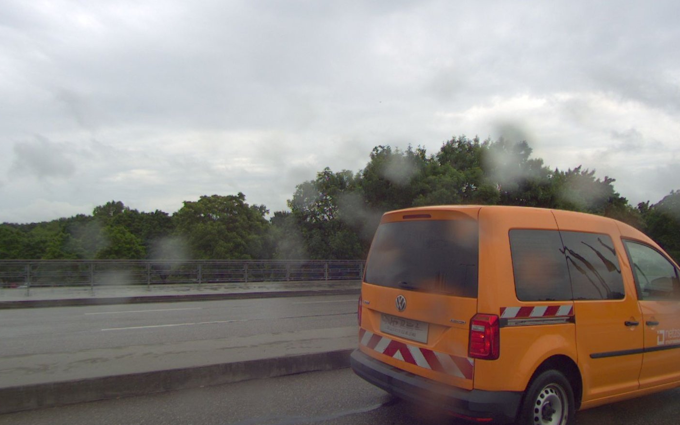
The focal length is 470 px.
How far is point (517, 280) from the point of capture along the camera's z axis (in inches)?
134

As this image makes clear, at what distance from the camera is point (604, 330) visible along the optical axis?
12.7 ft

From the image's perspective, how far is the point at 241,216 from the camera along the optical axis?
65.6 metres

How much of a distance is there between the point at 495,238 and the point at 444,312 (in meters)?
0.82

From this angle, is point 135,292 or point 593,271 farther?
point 135,292

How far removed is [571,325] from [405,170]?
2590cm

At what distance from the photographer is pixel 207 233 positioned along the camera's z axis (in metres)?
59.6

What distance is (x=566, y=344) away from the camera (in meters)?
3.61

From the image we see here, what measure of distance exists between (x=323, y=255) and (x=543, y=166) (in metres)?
34.3

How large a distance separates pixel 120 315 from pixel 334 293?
30.9 ft

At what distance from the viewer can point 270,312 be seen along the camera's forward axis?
3052 mm

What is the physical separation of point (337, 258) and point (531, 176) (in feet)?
104

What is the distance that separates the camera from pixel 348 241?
279cm

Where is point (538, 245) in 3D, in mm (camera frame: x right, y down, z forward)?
(1489, 244, 3663)

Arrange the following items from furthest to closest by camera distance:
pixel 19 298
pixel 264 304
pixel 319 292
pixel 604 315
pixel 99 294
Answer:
pixel 99 294 → pixel 19 298 → pixel 604 315 → pixel 264 304 → pixel 319 292

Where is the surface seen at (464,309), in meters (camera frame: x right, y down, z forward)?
(0.81, 0.61, 3.11)

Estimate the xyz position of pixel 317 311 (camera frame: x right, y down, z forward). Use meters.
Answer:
(-0.13, 0.56, 2.78)

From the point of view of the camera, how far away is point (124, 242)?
245ft

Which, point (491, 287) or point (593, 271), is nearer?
point (491, 287)

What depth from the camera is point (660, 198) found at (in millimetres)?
76348

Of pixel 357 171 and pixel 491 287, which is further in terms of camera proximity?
pixel 357 171

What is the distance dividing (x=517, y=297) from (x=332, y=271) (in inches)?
59.0

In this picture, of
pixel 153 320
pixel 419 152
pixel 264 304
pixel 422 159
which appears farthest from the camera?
pixel 419 152
